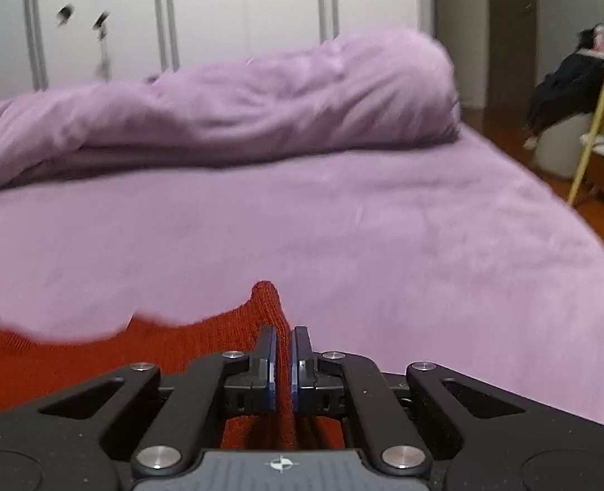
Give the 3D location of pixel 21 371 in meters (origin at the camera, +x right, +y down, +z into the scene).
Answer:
(-0.200, 0.092, 0.239)

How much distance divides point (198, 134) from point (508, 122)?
2716 millimetres

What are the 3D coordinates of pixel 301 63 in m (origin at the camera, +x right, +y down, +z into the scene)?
(0.001, -0.358, 0.763)

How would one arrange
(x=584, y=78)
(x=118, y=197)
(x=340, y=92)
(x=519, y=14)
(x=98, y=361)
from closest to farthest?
(x=98, y=361)
(x=118, y=197)
(x=340, y=92)
(x=584, y=78)
(x=519, y=14)

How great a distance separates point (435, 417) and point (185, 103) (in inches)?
27.00

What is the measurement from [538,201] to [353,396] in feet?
1.654

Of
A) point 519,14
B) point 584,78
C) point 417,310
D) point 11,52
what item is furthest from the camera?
point 519,14

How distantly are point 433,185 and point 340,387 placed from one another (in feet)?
1.608

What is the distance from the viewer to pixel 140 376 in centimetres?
8.2

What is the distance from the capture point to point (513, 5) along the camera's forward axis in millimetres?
2471

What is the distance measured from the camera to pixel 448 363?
268 mm

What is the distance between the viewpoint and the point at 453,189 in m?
0.522

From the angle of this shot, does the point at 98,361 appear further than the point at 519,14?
No

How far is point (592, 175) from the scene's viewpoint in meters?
1.473

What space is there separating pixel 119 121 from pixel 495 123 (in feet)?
9.154

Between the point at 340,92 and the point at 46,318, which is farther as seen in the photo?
the point at 340,92

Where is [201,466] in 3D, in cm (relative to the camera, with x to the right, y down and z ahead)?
(-1.5, 3.3, 5.5)

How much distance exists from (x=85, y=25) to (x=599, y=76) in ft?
8.322

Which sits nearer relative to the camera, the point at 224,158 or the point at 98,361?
the point at 98,361

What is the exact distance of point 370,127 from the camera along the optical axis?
679 mm

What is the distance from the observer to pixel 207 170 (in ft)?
2.190

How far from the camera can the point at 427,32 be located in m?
1.762

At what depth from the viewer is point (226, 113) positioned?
66.9 cm
